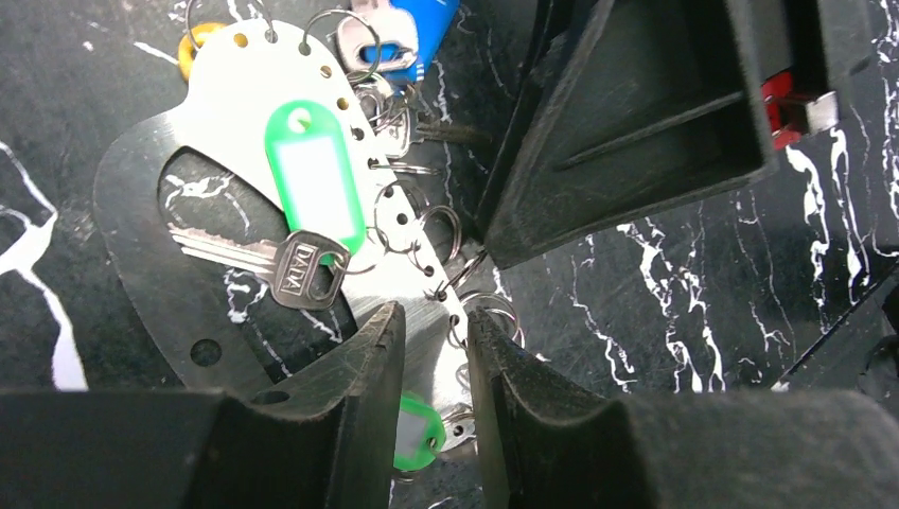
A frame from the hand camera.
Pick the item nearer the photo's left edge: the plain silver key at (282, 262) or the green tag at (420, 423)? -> the plain silver key
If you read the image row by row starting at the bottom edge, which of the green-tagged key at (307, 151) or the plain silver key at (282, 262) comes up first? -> the plain silver key
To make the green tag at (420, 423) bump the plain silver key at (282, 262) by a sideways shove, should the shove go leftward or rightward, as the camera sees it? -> leftward
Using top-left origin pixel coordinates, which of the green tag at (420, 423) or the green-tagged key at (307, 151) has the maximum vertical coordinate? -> the green tag
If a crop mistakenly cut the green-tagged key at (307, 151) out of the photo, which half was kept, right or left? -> right
